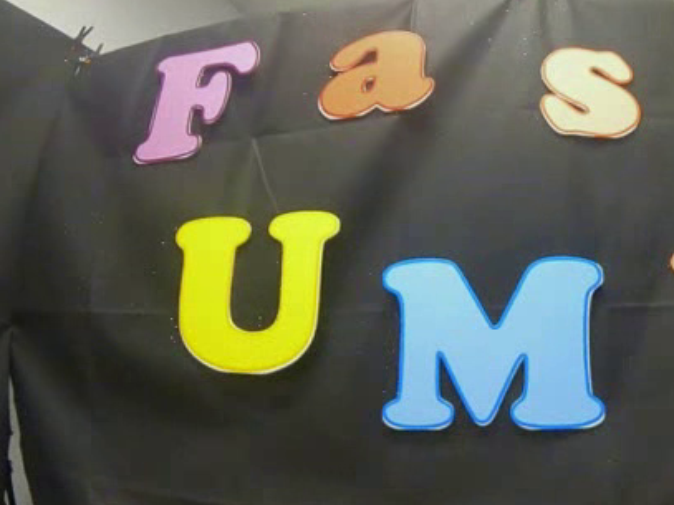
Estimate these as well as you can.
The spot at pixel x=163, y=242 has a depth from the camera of 103.7 cm.
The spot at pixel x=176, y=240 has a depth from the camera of 102.5 cm.
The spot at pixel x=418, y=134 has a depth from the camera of 92.6 cm.
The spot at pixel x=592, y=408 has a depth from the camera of 67.5 cm.
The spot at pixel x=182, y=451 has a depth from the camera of 88.4 cm.
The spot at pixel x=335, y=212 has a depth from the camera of 92.2 cm.
